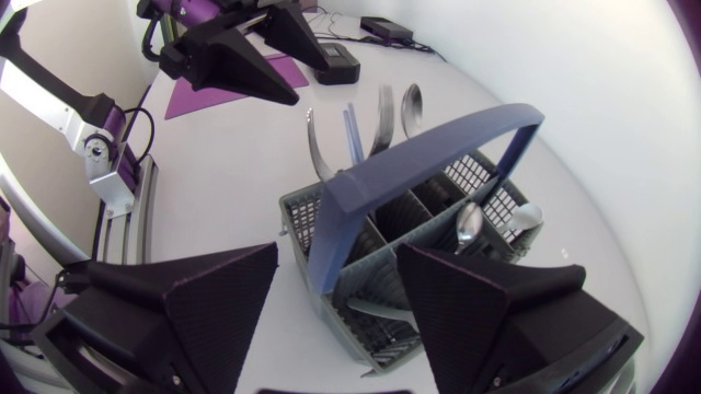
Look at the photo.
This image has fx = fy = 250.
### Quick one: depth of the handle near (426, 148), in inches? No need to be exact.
about 4 inches

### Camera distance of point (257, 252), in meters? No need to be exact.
about 0.09 meters

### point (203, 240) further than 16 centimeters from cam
yes

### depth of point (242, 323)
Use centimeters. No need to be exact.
about 7 centimeters

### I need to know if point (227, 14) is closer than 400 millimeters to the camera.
yes

